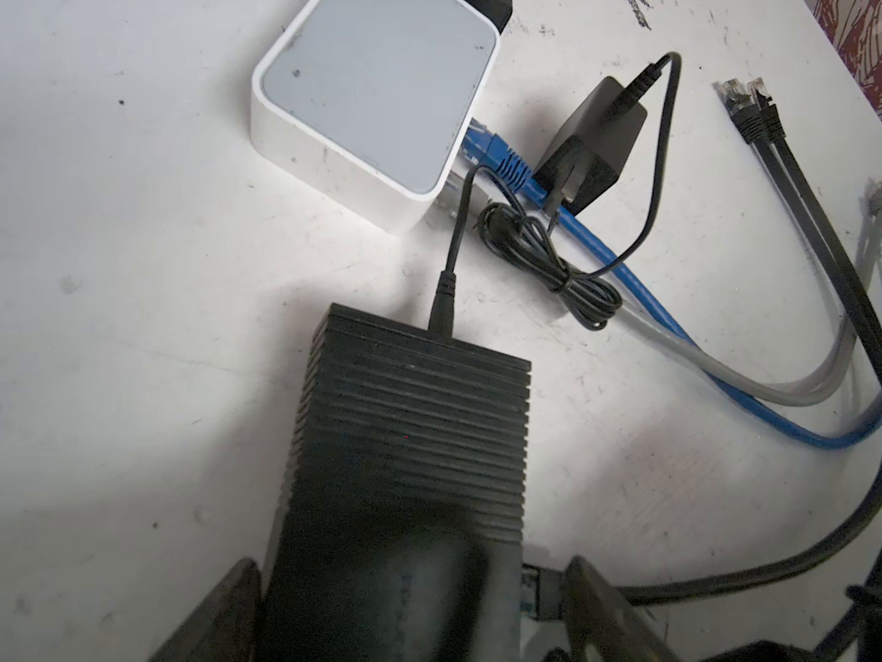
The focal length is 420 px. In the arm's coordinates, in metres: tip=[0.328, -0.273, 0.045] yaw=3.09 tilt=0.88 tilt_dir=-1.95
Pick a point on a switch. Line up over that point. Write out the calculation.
Switch: pixel (409, 413)
Where the gripper would land: (396, 574)
Offset right in the picture ≈ 0.003 m
Offset up in the picture ≈ 0.036 m
Picture right, in the arm's axes = (cos(yaw), sin(yaw)) = (cos(3.09), sin(3.09)) = (-0.999, 0.052)
Picture up, in the arm's axes = (-sin(yaw), cos(yaw)) = (-0.052, -0.999)
Move = offset right * picture right + offset up * picture up = 0.003 * (-0.999, 0.052) + 0.036 * (-0.052, -0.999) = (-0.005, -0.036) m
Target = tip + move = (0.328, -0.273) + (-0.005, -0.036) = (0.323, -0.309) m
Length of the move = sqrt((-0.005)^2 + (-0.036)^2) = 0.036 m
Lined up before moving (within 0.02 m)? 0.036 >= 0.02, so no
